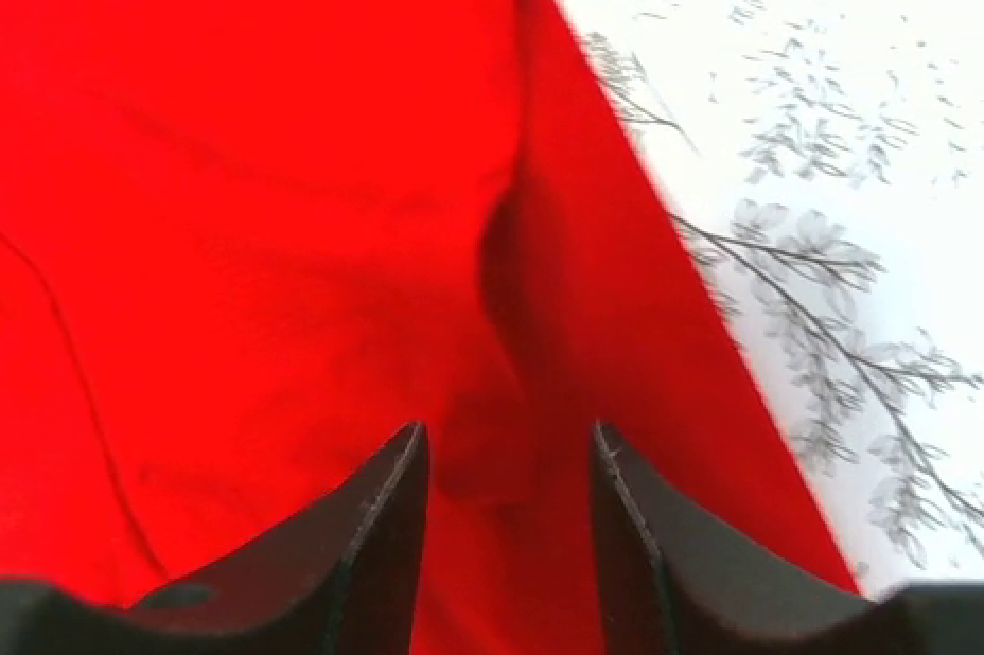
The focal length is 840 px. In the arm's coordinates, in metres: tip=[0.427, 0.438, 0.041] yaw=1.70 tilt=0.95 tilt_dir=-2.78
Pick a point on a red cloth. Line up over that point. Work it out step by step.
Red cloth: pixel (238, 174)
Spot straight below the gripper: (519, 437)
Error right in the image ~ -0.059 m
Error up in the image ~ 0.053 m
Image right, in the arm's axes = (cos(yaw), sin(yaw)) = (cos(1.70), sin(1.70)) = (-0.129, 0.992)
Image up, in the arm's axes = (-sin(yaw), cos(yaw)) = (-0.992, -0.129)
Move = error right * image right + error up * image up = -0.059 * (-0.129, 0.992) + 0.053 * (-0.992, -0.129) = (-0.045, -0.065) m
New position = tip + move = (0.427, 0.438) + (-0.045, -0.065) = (0.382, 0.373) m
Length of the move = sqrt((-0.045)**2 + (-0.065)**2) = 0.079 m
Lined up before the move (within 0.02 m)? 0.079 >= 0.02, so no
